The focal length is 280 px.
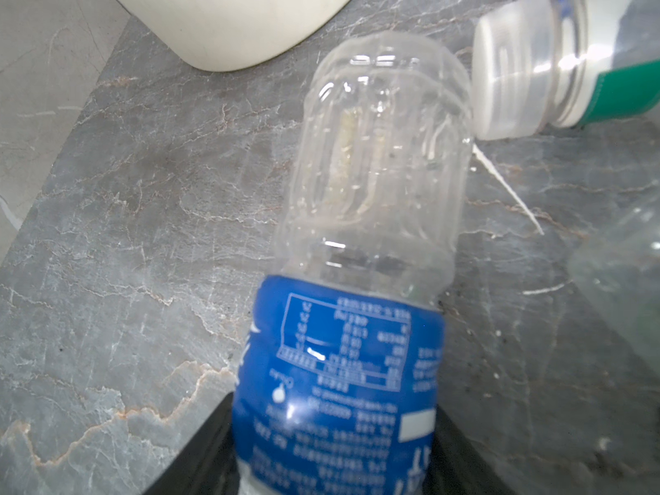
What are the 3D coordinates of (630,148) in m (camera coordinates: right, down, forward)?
(0.114, -0.035, 0.106)

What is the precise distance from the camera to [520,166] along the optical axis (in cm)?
11.8

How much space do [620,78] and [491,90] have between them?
32 millimetres

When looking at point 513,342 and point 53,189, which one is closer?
point 513,342

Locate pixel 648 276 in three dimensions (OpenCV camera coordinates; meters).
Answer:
(0.109, 0.009, 0.096)

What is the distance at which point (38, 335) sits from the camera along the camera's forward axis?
0.216 metres

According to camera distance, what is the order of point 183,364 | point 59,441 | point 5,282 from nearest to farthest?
point 183,364 → point 59,441 → point 5,282

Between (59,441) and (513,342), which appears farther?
(59,441)

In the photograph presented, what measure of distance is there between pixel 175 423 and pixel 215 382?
0.032 metres

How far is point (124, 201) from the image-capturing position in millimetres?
215

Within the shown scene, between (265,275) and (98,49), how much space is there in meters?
0.395

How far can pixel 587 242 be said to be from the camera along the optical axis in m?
0.104

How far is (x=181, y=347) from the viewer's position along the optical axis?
16.1 cm

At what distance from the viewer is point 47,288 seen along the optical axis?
227 mm

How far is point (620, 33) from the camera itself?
75mm

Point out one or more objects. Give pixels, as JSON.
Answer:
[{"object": "clear plastic bottle", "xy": [372, 171]}]

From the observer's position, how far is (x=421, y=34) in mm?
152

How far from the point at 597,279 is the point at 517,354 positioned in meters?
0.038
